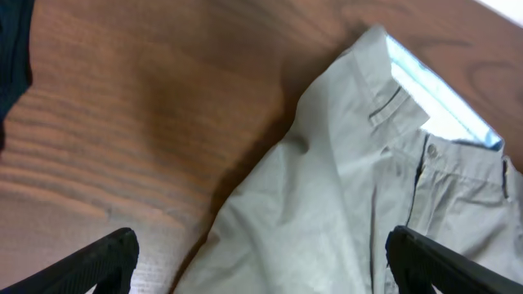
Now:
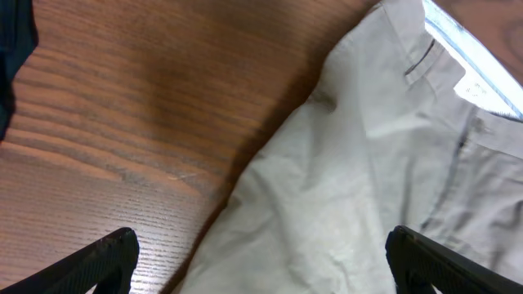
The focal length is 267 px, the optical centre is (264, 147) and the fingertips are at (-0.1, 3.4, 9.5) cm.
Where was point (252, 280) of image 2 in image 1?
out of view
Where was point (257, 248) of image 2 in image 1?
[236, 283]
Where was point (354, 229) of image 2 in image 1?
[330, 262]
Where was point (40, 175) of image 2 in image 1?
[25, 211]
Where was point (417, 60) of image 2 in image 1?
[383, 104]
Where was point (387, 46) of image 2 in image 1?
[353, 88]
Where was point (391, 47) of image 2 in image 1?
[356, 90]
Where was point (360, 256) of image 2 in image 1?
[338, 286]
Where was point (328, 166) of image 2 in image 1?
[303, 202]
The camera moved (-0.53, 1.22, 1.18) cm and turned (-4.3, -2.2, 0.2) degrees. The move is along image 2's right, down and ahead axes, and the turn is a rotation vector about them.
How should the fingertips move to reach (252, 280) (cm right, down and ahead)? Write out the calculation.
In image 1: out of view, so can't triangulate
Depth by eye ≈ 21.6 cm
Right of the camera ≈ -0.9 cm
Down from the camera ≈ 10.9 cm
From the fingertips = (right, down, depth) - fingertips = (-0.9, 10.9, 21.6) - (-0.1, 3.4, 9.5) = (-0.8, 7.5, 12.1) cm
Is that point where the fingertips would close? no
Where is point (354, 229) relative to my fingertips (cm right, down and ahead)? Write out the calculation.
In image 1: (330, 262)
Lens distortion: small, but the parallax is too slight for a reliable depth
Depth by eye ≈ 23.8 cm
Right of the camera = (x - centre x) · depth / focal length = (354 - 264) · 23.8 / 267 = 8.0 cm
Down from the camera = (y - centre y) · depth / focal length = (229 - 147) · 23.8 / 267 = 7.3 cm
From the fingertips = (right, down, depth) - fingertips = (8.0, 7.3, 23.8) - (-0.1, 3.4, 9.5) = (8.1, 3.9, 14.3) cm
Is that point where the fingertips would close? no
